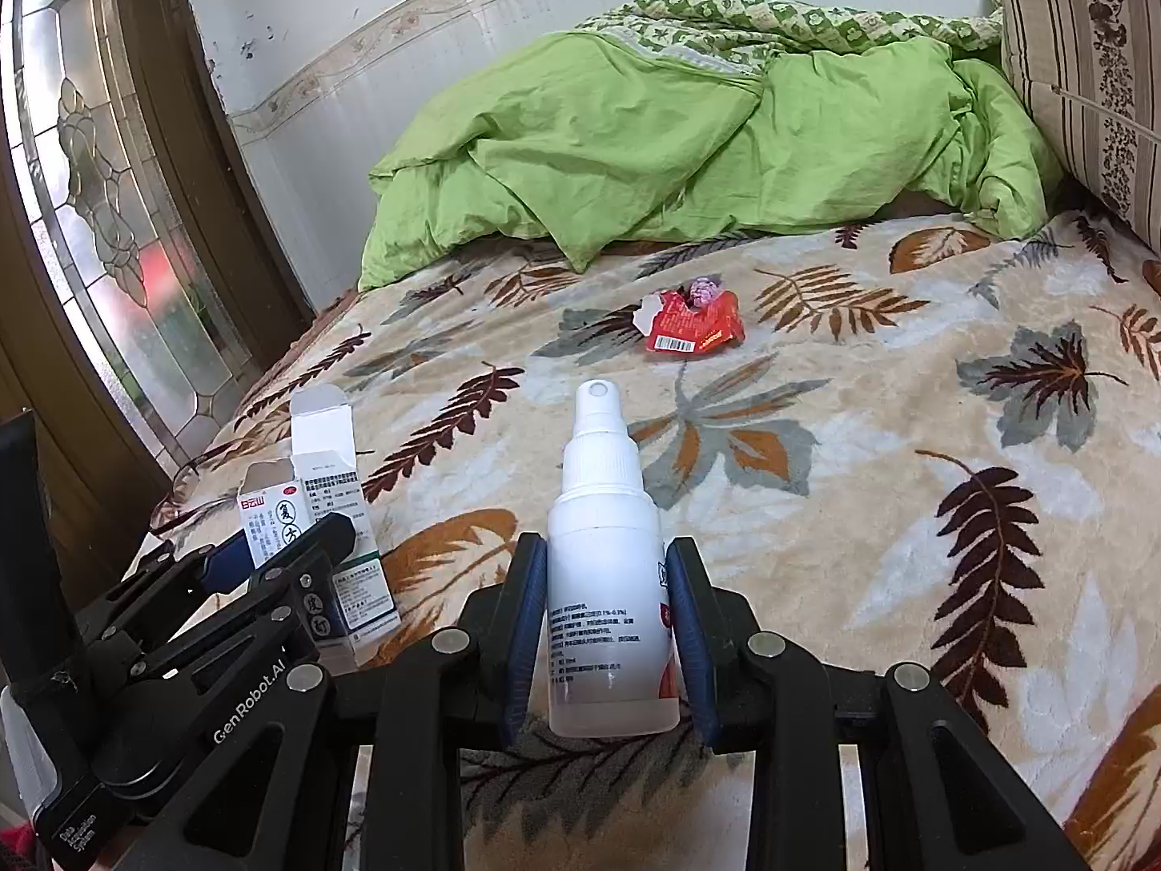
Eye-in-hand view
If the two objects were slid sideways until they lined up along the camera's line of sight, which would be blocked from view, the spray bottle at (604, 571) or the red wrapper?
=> the red wrapper
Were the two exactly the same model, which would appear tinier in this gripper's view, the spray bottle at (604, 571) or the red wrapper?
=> the red wrapper
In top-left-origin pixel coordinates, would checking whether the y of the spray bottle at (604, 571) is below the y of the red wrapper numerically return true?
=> no
